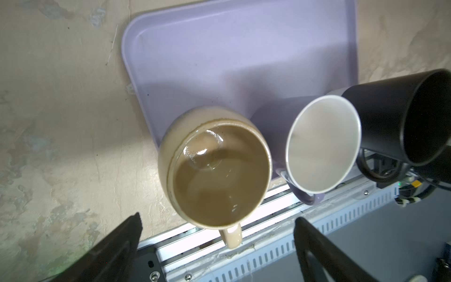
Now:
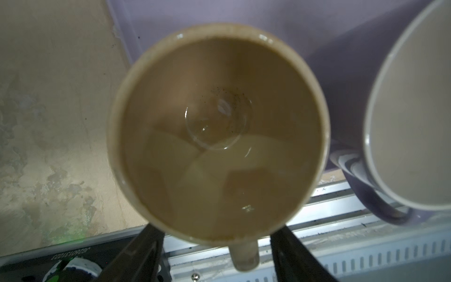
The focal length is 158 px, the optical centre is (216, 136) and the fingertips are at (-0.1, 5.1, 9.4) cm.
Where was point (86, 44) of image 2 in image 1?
[103, 98]
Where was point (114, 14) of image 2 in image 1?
[132, 79]
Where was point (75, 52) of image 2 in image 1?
[93, 104]
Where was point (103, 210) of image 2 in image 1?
[106, 232]
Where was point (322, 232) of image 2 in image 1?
[277, 221]
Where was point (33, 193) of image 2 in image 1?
[33, 227]
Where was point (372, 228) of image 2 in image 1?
[306, 212]
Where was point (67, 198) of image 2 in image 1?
[71, 227]
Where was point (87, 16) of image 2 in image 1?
[106, 78]
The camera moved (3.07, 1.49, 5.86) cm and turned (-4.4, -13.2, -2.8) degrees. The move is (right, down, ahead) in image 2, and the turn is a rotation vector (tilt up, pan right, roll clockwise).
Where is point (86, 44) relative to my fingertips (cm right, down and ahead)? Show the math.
Match in image 1: (103, 98)
Lens distortion: small
With the camera's turn undone = (103, 98) rotated by (4.4, 13.2, 2.8) degrees = (151, 86)
Shift in x = 151 - 86 = 65 px
Pixels from centre = 151 - 216 = -65 px
Depth = (focal length * move right - pixels from centre * move ahead) / shift = (158 * 3.07 - (-65) * 5.86) / 65 = (485.06 - (-380.9)) / 65 = 865.96 / 65 = 13.3 cm
Right of the camera ~ -11.0 cm
Down from the camera ~ -7.2 cm
Offset = (right, down, depth) - fingertips = (-11.0, -7.2, 13.3) - (-0.1, 5.1, 9.4) = (-10.9, -12.3, 3.9) cm
Between the fingers? no
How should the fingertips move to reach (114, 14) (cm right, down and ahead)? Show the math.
Match in image 1: (132, 79)
Lens distortion: small
With the camera's turn undone = (132, 79) rotated by (4.4, 13.2, 2.8) degrees = (175, 68)
Shift in x = 175 - 114 = 61 px
Pixels from centre = 175 - 216 = -41 px
Depth = (focal length * move right - pixels from centre * move ahead) / shift = (158 * 3.07 - (-41) * 5.86) / 61 = (485.06 - (-240.26)) / 61 = 725.32 / 61 = 11.9 cm
Right of the camera ~ -7.7 cm
Down from the camera ~ -8.6 cm
Offset = (right, down, depth) - fingertips = (-7.7, -8.6, 11.9) - (-0.1, 5.1, 9.4) = (-7.6, -13.7, 2.5) cm
Between the fingers? no
